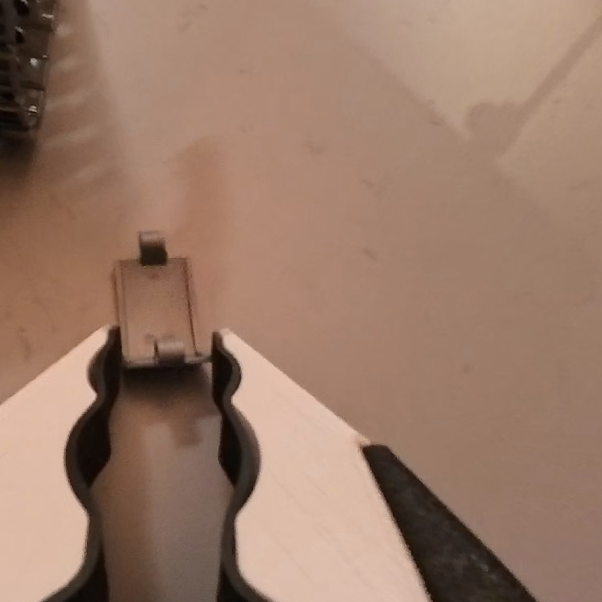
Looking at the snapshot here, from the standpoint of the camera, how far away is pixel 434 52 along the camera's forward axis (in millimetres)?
246

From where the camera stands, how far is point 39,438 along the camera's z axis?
0.276 feet

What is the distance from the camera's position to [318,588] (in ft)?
0.22

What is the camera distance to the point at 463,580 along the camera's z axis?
0.07 meters

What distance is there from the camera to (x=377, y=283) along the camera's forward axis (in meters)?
0.20

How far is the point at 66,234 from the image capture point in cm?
16.4

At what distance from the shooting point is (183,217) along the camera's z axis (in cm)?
18.0

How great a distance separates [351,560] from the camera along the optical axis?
73 mm

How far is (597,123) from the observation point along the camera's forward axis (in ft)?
0.84
